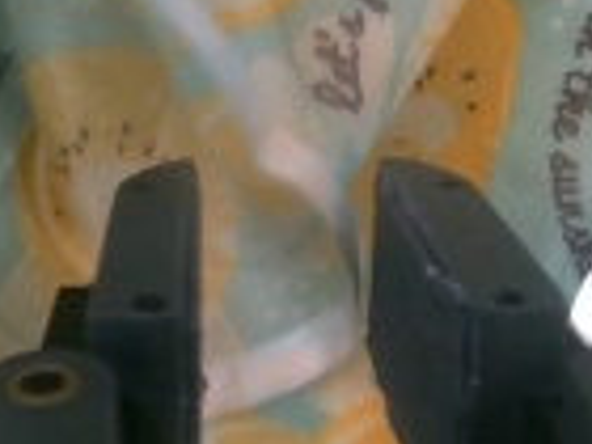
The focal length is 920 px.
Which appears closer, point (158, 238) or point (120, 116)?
point (158, 238)

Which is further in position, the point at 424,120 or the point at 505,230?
the point at 424,120

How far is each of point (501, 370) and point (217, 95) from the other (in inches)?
1.64

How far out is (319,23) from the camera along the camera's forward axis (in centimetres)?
9.7

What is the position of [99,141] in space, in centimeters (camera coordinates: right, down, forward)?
(-2.4, -1.0, 10.8)

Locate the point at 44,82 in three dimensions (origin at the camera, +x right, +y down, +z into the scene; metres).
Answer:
(-0.029, -0.016, 0.104)

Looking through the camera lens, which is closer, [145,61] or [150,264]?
[150,264]

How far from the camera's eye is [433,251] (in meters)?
0.08

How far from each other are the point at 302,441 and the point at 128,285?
5.5 centimetres

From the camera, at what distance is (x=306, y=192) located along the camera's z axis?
104mm

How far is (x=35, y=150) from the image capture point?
11.2 centimetres

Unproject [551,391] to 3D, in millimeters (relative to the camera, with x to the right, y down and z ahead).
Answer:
(20, 13, 76)

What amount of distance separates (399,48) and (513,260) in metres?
0.03

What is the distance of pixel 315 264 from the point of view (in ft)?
0.35

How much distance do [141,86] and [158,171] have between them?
0.038 ft

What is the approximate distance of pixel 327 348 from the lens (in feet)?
0.38

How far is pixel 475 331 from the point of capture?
0.08 meters

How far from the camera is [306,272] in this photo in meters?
0.11

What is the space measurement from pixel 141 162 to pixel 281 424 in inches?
1.54

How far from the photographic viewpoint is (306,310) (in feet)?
0.36

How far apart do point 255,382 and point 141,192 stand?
3.6cm
